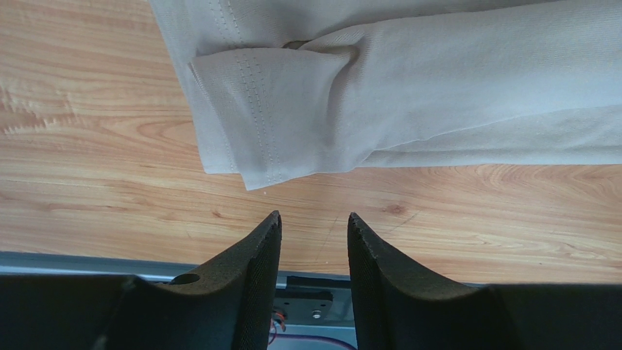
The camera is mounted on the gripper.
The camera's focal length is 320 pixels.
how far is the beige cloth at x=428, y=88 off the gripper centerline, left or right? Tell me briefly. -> Estimate: 5.5 cm right.
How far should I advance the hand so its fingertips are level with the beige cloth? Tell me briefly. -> Around 5.1 cm forward.
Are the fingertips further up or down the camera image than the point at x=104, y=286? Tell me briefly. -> The fingertips are further up in the camera image.
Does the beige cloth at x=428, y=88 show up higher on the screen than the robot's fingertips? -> Yes.
